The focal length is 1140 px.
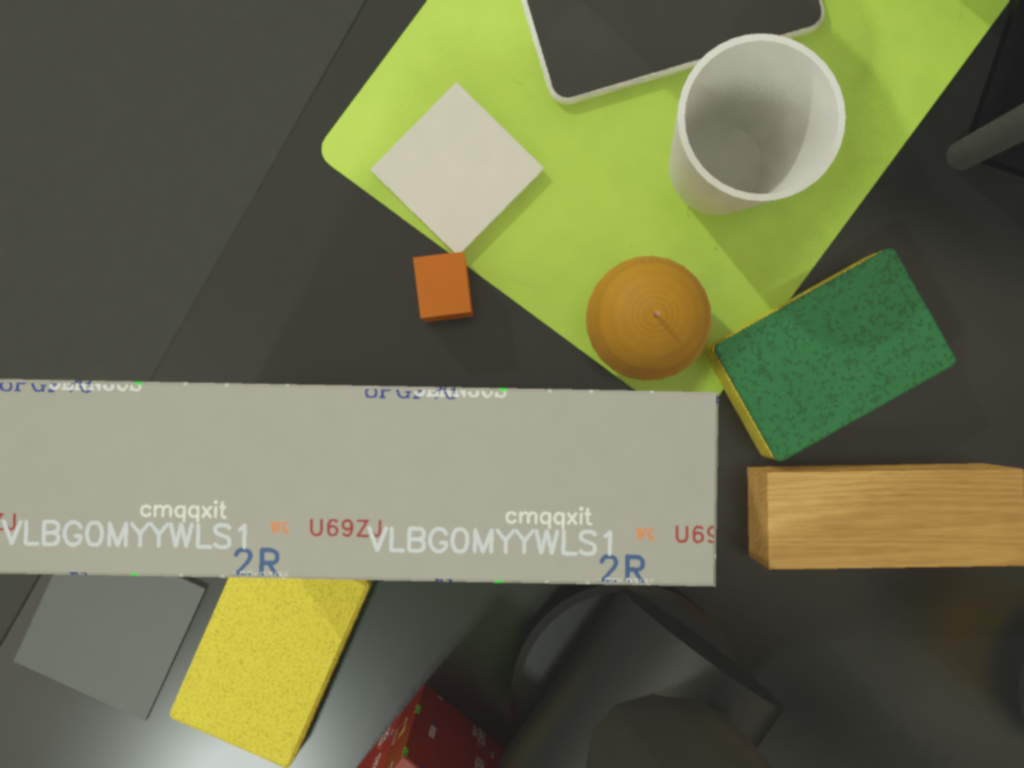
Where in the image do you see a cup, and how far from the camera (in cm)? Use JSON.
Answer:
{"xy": [754, 124], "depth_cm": 59.8}

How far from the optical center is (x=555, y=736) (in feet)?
1.633

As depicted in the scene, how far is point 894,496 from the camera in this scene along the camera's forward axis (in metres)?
0.569

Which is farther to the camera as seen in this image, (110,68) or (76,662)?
(110,68)

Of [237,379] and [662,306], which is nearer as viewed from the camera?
[662,306]

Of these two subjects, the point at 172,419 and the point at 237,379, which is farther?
the point at 237,379

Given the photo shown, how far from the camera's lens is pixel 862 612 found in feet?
2.019

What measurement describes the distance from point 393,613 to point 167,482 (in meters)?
0.325

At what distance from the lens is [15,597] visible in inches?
61.08

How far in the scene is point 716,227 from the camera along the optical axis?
2.022ft

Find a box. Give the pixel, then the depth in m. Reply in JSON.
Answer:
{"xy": [358, 482], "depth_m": 0.306}

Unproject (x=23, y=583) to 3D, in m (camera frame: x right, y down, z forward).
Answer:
(-0.667, 0.272, 1.552)

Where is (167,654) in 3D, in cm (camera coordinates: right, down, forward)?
(-18.5, 14.5, 61.0)

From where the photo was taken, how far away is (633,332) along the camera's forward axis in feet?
1.831

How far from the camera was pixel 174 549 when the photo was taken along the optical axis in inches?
12.05

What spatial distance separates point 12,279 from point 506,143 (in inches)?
45.94

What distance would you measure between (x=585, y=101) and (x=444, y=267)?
0.124 m

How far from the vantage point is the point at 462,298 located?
584 mm

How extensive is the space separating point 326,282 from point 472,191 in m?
0.093
